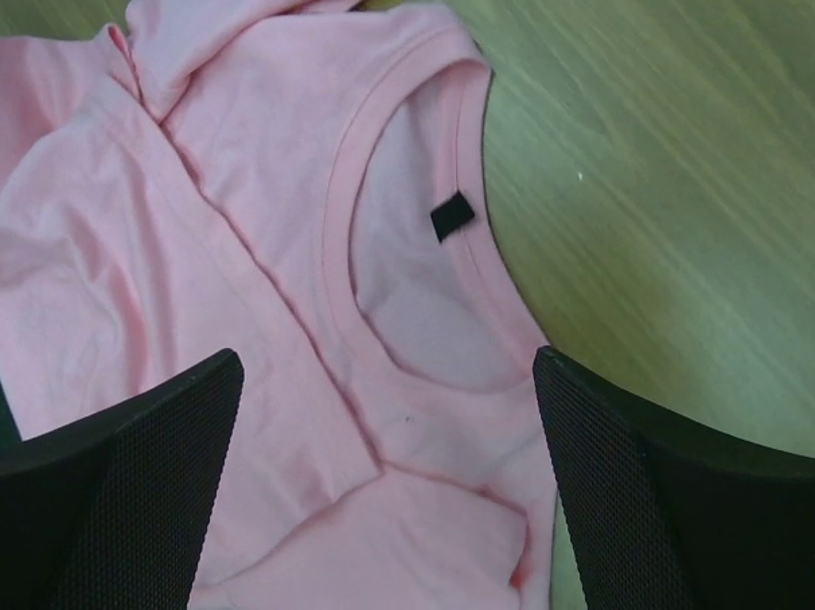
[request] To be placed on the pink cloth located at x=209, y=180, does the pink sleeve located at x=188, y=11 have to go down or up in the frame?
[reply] down
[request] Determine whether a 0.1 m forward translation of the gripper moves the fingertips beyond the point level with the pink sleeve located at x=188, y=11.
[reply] no
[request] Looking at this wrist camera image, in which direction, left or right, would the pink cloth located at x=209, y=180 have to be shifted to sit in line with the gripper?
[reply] right
